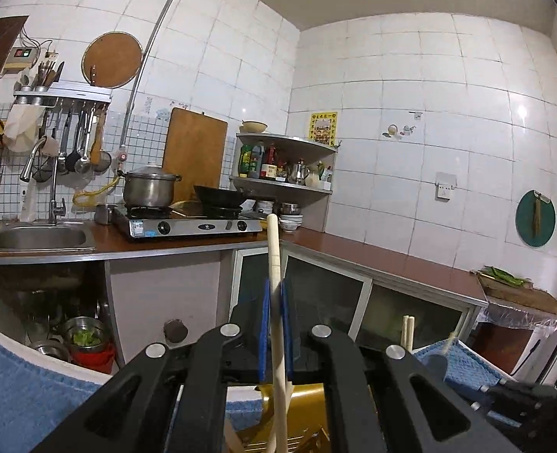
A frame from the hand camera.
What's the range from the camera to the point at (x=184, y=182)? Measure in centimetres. 138 centimetres
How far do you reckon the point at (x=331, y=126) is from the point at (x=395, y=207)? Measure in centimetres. 80 centimetres
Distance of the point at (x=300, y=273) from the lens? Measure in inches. 50 inches
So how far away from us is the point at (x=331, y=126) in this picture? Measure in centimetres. 173 centimetres
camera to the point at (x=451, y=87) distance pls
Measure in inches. 43 inches
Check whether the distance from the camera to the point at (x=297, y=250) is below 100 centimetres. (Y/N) N
